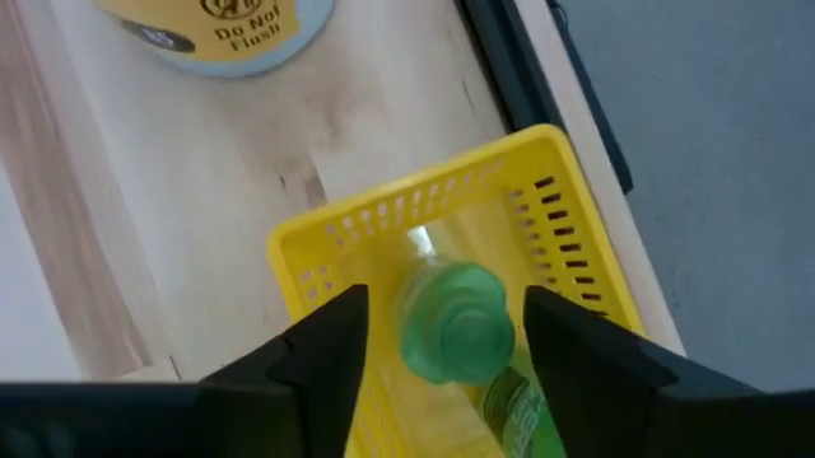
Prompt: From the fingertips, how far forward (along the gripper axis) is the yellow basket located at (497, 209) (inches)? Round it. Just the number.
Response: 4

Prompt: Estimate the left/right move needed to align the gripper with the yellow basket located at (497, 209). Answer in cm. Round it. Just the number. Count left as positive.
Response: -3

